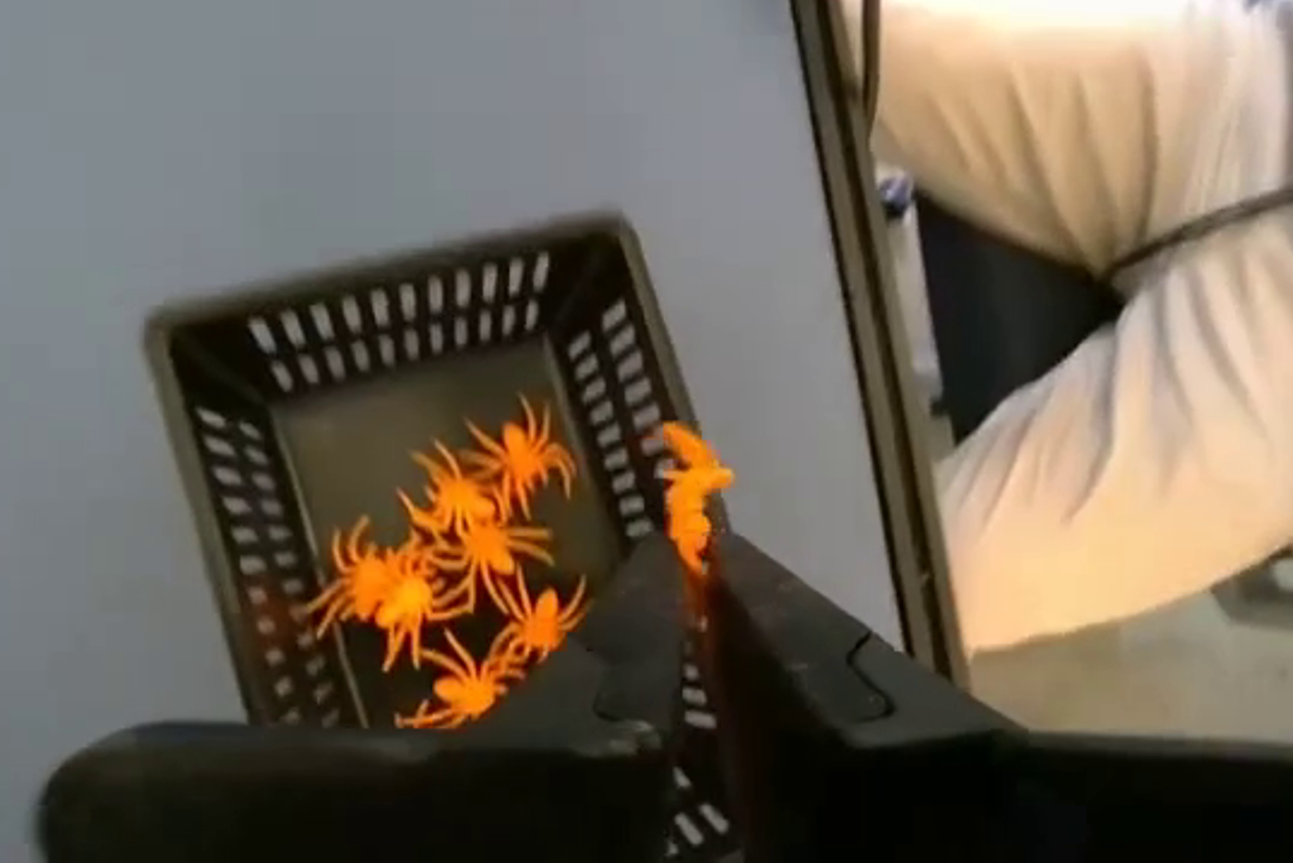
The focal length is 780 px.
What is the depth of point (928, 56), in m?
0.615
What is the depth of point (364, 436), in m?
0.212
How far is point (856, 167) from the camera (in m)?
0.271
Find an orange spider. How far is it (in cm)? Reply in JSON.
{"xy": [520, 457], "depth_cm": 22.0}
